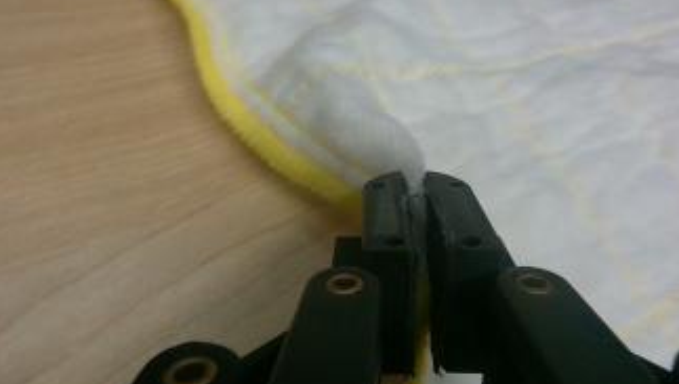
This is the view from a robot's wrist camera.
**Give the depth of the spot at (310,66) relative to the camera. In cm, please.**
14.5

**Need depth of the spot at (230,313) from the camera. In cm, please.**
11.0

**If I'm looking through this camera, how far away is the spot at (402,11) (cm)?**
17.6

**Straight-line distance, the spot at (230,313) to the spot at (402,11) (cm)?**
12.9

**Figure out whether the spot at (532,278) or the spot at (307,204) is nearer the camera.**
spot at (532,278)

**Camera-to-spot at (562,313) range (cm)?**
6.1

